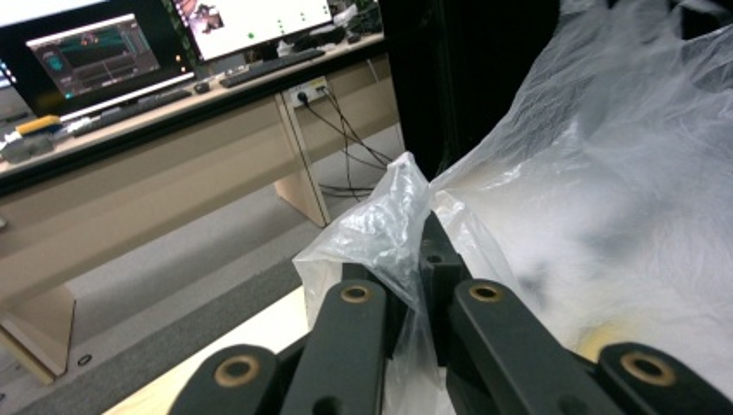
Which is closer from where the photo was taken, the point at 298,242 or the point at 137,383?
the point at 137,383

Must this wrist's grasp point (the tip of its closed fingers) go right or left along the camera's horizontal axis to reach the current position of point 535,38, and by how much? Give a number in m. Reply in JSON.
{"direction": "right", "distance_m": 0.466}

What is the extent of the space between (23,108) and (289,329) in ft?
5.21

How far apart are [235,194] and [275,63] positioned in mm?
568

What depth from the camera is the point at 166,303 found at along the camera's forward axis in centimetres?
162.1

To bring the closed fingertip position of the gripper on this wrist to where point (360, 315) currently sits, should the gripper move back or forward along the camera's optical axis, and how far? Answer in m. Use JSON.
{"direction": "back", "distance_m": 0.047}

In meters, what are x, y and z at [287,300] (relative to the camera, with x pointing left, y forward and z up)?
(0.099, 0.473, -0.116)

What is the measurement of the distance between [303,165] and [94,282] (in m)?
1.25

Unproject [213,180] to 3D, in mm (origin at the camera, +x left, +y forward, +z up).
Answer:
(596, 1461, 107)

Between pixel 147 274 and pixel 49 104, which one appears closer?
pixel 49 104

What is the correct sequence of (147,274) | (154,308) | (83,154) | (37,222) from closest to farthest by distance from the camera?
(83,154)
(37,222)
(154,308)
(147,274)

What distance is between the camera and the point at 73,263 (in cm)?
128.9

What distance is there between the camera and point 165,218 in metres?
1.41

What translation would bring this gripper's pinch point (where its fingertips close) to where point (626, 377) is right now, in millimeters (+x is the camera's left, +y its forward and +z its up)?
(-28, -59, -17)

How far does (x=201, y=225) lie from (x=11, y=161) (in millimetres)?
1105

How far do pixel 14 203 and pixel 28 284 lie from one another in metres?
0.29

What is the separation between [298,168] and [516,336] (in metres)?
1.64

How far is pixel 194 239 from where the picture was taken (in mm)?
2043

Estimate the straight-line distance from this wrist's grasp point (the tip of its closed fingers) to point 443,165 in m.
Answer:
1.43

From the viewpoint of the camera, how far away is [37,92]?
1.35 metres

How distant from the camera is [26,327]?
4.254ft

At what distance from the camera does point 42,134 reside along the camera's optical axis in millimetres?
1244

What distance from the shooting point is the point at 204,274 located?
1.74 meters

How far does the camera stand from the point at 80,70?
1.39 metres

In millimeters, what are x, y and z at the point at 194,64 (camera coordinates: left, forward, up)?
(728, 1580, 607)

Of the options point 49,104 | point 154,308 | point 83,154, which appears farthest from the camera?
point 154,308

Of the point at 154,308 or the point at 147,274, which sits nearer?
the point at 154,308
